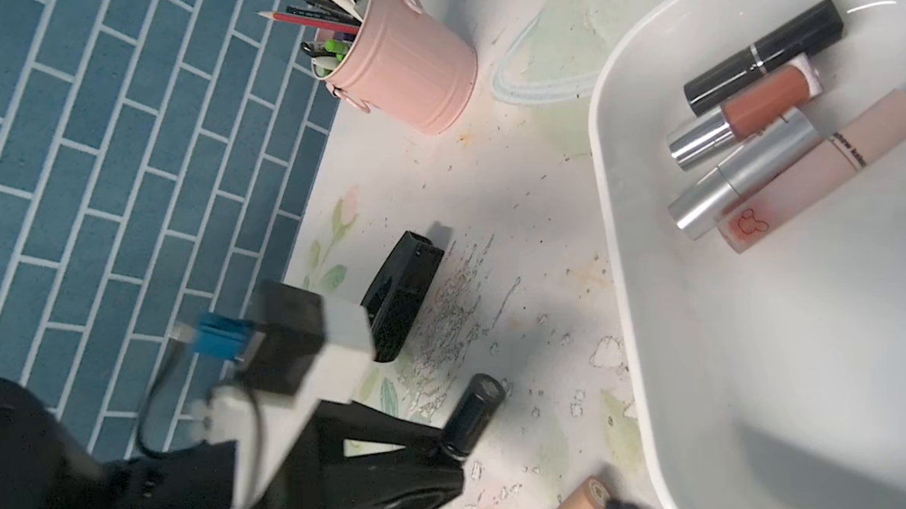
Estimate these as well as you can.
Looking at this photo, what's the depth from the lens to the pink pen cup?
17.3 in

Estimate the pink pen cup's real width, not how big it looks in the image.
4.5 in

